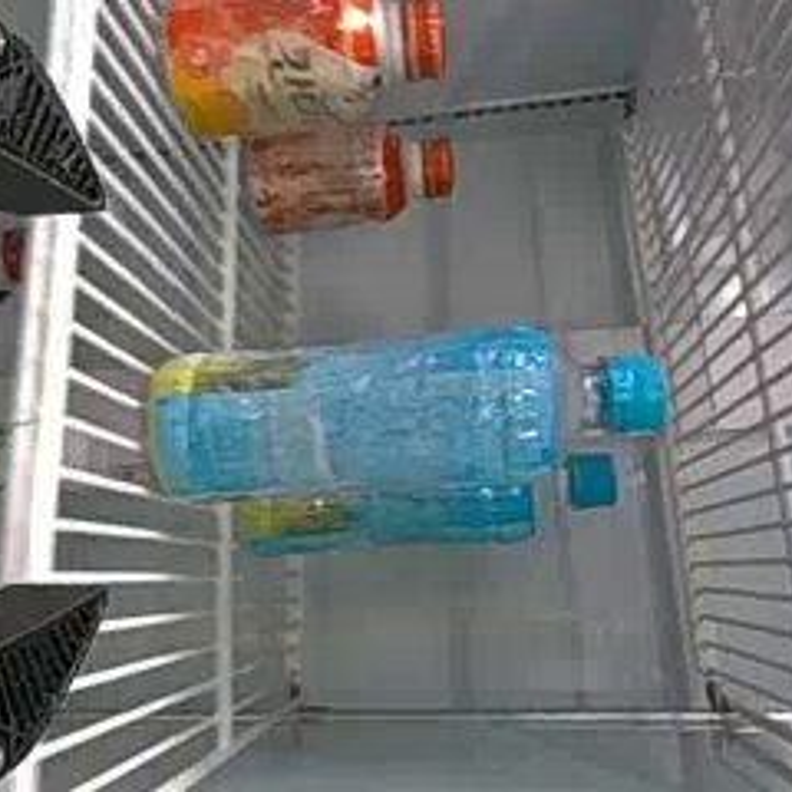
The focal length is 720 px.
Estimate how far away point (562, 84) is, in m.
0.56
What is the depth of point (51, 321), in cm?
22.9
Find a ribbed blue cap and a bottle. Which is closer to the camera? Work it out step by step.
Ribbed blue cap: pixel (635, 377), depth ≈ 28.0 cm
Bottle: pixel (285, 64), depth ≈ 32.1 cm
Depths: 28.0 < 32.1
Closer to the camera: ribbed blue cap
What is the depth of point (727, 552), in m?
0.50
